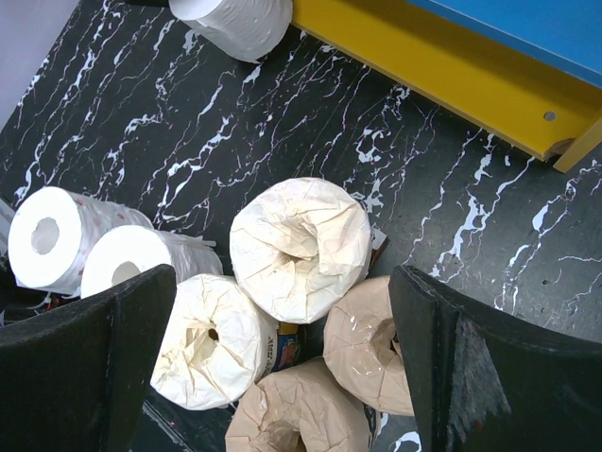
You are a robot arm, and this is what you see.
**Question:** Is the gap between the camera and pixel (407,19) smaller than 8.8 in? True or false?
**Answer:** False

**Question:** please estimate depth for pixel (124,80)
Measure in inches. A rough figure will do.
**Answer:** Somewhere near 22 in.

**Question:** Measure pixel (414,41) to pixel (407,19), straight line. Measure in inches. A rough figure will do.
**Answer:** Roughly 1 in in a straight line.

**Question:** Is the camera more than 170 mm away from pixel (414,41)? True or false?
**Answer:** True

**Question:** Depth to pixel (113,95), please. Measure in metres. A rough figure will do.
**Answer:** Close to 0.56 m.

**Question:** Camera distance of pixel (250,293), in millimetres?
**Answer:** Roughly 297 mm from the viewpoint.

